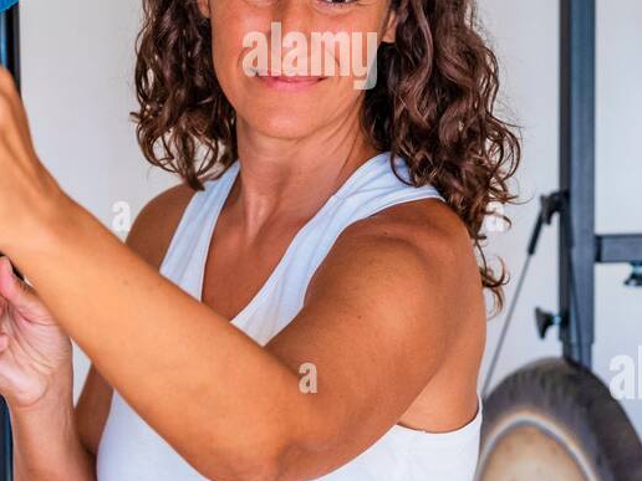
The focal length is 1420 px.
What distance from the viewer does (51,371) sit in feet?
3.43

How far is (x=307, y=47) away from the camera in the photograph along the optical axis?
1087 mm

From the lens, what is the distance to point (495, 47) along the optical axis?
193 cm

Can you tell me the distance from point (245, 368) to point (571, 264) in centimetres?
86

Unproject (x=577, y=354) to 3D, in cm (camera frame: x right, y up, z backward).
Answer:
(28, -12, -155)

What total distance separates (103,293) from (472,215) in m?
0.52

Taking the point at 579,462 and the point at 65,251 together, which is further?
the point at 579,462

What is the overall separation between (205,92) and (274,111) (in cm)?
28

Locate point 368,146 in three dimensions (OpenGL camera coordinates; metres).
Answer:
(0.04, 0.08, -1.17)

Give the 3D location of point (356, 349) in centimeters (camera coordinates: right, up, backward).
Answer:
(2, -7, -88)

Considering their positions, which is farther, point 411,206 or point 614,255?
point 614,255

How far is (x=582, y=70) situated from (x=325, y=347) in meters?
0.77

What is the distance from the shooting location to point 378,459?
1056 mm

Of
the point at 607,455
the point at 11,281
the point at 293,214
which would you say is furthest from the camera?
the point at 607,455

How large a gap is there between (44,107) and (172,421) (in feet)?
3.81

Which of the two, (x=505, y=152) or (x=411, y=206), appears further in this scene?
(x=505, y=152)

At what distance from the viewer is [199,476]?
1073mm

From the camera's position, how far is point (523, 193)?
1975mm

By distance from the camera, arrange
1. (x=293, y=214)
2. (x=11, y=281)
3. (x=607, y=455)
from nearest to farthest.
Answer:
(x=11, y=281), (x=293, y=214), (x=607, y=455)

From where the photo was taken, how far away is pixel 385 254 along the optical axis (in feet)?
3.13

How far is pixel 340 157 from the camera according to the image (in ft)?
3.78

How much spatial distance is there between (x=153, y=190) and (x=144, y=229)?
0.52 metres

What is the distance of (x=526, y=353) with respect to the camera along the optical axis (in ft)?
6.65
